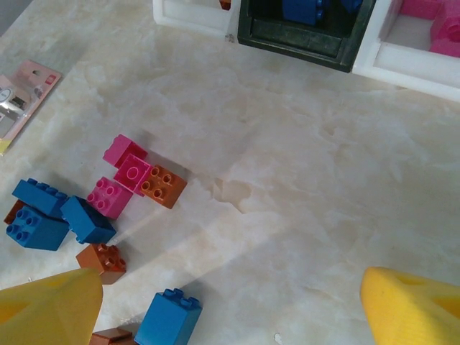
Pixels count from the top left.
Ignoring the half of the frame that the blue brick at [34, 230] is in, which half remains to look at, right or left?

Right

If the photo were rotated 90 degrees clockwise, which would be further left: the magenta pink lego at [109, 198] or the blue lego at [168, 323]?

The blue lego

An instruction says 'move ___ from the blue lego at [168, 323] to reach the blue brick at [34, 230]' in the camera's view. Which word would make it wrong, left or right?

Right

Suppose a toy car drives from the magenta pink lego at [109, 198] straight to the photo's left side. Does it have to cross the middle of the photo?

No

After turning the picture upside down, would the orange-brown brick at [103, 258] end up nearer the bottom edge than the blue lego at [168, 323]?

Yes

